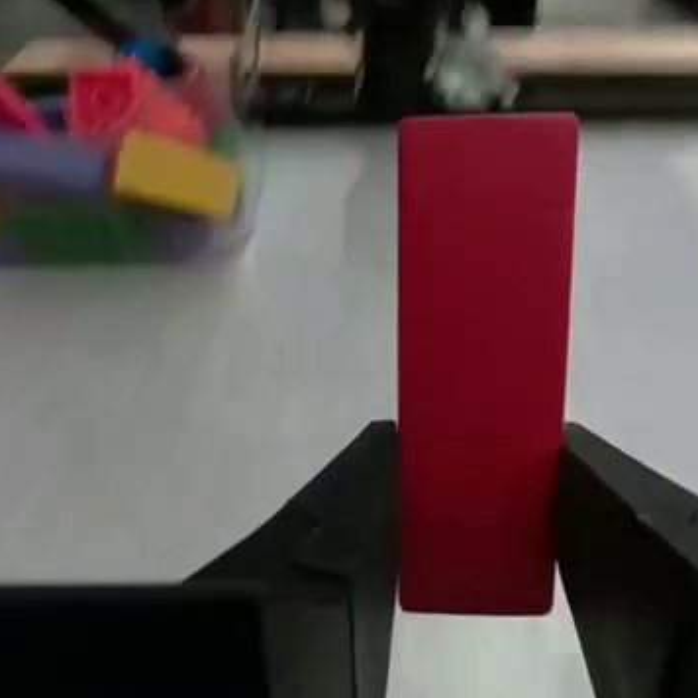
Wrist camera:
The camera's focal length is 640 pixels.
Input: With the origin at the small green square brick at pixel [63, 232] and x increasing to the right in the image, is the long yellow plastic brick at pixel [173, 177]'s x coordinate positive or negative?
Output: positive
Input: Pushing the long yellow plastic brick at pixel [173, 177] over toward the small green square brick at pixel [63, 232]: left or right, camera view?
Output: left
Input: Mirror this picture across its vertical midline: is the purple long brick at pixel [6, 159] now left or right of centre?
Output: right
